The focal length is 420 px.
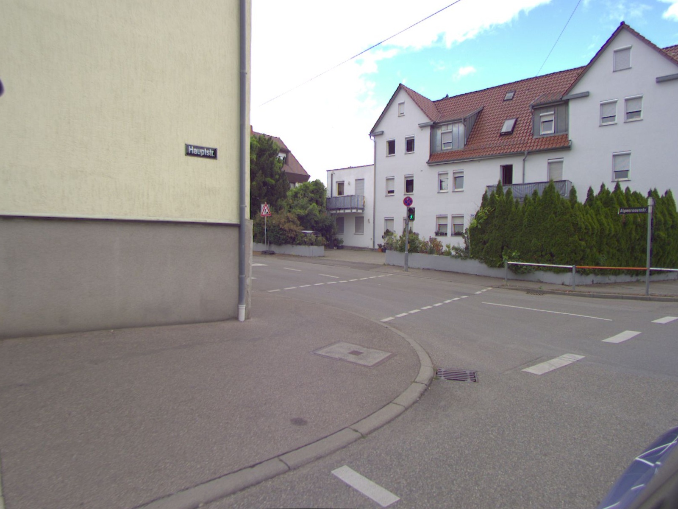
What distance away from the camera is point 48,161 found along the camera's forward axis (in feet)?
17.3

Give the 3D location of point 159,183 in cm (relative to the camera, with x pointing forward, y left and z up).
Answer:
(621, 273, 103)

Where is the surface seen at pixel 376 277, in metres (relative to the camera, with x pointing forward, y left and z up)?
(15.74, -1.38, -0.82)

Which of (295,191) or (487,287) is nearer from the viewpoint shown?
(487,287)

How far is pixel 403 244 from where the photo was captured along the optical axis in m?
20.0

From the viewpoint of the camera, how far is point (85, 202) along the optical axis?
5.56m

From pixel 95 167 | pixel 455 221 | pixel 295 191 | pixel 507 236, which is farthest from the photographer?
pixel 295 191

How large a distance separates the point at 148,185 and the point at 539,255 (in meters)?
14.5

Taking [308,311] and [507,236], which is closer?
[308,311]

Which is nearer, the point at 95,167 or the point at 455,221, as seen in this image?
the point at 95,167

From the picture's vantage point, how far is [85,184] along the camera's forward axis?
555 centimetres

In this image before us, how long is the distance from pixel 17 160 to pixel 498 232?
52.1 feet

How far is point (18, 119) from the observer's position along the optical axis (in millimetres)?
5058

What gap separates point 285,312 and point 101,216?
142 inches

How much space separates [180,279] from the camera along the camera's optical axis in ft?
21.0

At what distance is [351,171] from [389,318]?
2750 centimetres

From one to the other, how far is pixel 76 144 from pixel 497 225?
1534 cm

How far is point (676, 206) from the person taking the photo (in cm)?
2009

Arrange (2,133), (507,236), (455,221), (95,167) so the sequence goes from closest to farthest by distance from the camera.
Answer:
(2,133) < (95,167) < (507,236) < (455,221)

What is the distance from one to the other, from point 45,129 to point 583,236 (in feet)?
53.9

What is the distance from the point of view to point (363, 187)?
112ft

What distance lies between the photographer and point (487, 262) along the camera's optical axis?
57.6ft

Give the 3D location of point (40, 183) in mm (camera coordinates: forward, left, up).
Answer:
(5235, 3903, 893)
